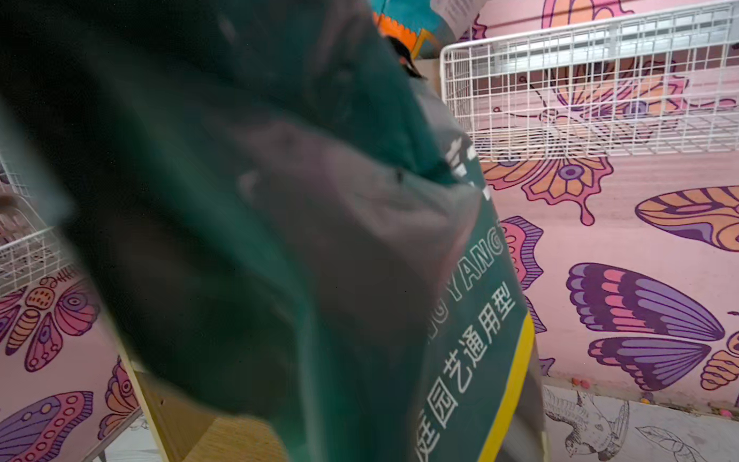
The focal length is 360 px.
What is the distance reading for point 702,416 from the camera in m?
0.449

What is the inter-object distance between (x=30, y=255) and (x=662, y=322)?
0.697 m

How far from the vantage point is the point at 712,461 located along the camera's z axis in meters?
0.396

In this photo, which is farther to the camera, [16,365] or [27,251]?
[16,365]

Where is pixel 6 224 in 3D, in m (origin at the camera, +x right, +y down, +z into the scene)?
(-0.403, -0.007, 0.382)

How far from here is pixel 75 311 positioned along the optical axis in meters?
0.527

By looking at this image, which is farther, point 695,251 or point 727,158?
point 695,251

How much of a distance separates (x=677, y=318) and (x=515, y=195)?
225 millimetres

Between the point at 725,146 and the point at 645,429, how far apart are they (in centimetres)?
30.0

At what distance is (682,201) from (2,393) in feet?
2.752

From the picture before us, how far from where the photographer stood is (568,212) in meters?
0.440

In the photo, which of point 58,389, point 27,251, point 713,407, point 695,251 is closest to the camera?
point 27,251

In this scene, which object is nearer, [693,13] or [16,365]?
[693,13]

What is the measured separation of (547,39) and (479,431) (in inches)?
14.97

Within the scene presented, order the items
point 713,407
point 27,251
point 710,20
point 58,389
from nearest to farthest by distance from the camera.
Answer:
point 710,20
point 27,251
point 713,407
point 58,389

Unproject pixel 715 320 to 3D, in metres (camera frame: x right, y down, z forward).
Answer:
(0.387, 0.094, 0.423)

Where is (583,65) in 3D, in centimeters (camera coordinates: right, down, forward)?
(21.4, -15.7, 36.5)

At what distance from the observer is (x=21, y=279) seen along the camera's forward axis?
13.85 inches

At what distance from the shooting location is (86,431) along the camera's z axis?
0.550 m

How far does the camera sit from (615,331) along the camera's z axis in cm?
47.0

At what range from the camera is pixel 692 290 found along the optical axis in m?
0.422

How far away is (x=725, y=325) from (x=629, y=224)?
147 millimetres

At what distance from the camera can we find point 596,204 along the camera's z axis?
1.397 ft
